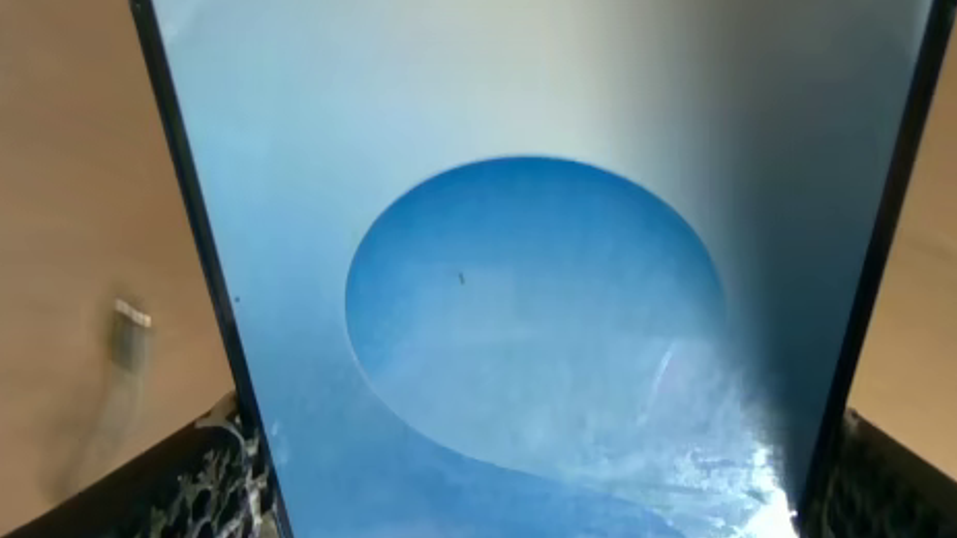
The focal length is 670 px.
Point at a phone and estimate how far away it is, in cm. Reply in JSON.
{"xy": [544, 69], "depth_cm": 6.7}
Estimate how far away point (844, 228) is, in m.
0.074
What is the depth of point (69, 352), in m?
0.254
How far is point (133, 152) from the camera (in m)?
0.217
